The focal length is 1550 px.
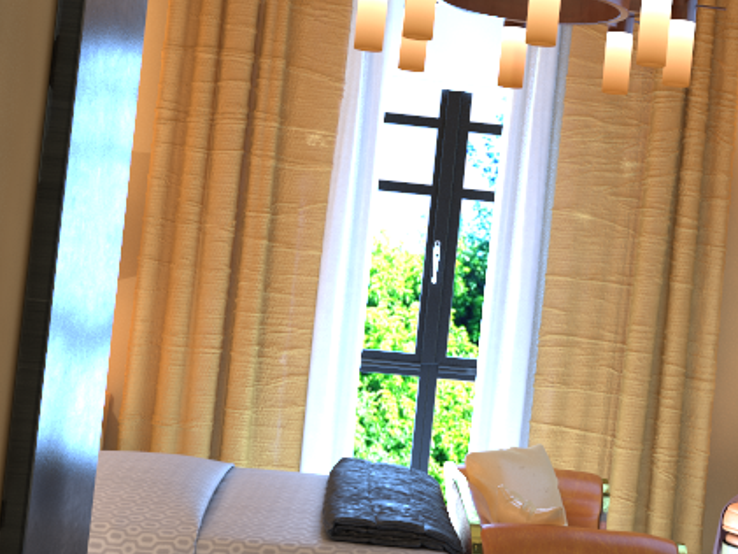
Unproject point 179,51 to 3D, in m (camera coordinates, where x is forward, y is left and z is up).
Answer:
(6.46, 0.76, 0.92)

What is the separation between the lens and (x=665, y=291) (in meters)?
6.51

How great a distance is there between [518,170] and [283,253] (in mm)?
1041

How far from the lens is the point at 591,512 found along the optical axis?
227 inches

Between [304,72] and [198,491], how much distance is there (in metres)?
2.33

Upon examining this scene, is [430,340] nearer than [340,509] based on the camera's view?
No

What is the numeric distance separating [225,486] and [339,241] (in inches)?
63.9

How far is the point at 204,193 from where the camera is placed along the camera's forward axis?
255 inches

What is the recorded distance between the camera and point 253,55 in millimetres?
6454

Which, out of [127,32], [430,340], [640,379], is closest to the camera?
[127,32]

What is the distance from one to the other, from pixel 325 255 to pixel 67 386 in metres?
3.91

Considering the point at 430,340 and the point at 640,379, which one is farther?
the point at 430,340

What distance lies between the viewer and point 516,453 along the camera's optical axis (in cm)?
564

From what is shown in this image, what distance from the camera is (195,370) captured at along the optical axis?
6.43 metres

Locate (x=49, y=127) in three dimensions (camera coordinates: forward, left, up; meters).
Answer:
(2.39, 0.47, 0.22)

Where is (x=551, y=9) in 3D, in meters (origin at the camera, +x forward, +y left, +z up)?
(4.24, -0.50, 0.74)

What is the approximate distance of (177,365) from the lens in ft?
21.1

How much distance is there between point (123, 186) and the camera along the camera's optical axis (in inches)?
115

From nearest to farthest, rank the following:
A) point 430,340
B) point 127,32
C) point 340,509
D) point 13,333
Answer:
1. point 13,333
2. point 127,32
3. point 340,509
4. point 430,340

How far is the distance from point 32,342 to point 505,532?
220 cm

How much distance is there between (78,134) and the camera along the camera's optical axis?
2453 mm

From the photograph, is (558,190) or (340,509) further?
(558,190)

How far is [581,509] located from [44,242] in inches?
146
